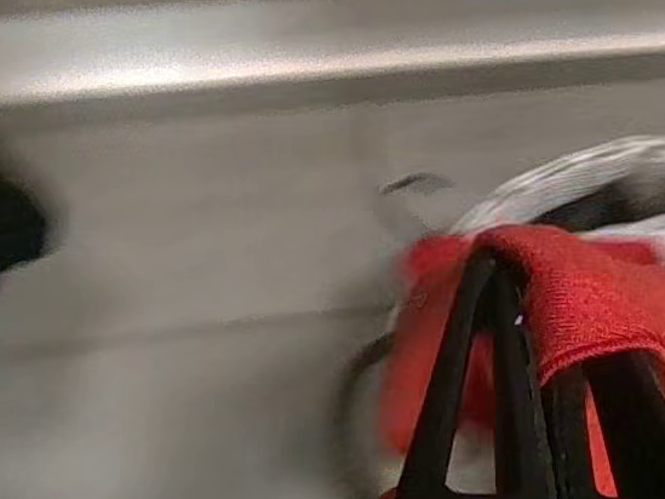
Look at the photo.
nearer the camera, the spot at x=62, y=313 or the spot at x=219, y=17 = The spot at x=219, y=17.
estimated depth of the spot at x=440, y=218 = 90.2 cm.
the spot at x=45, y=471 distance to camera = 86.8 cm.
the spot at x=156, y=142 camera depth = 96.3 cm.
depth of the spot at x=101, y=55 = 84.2 cm.
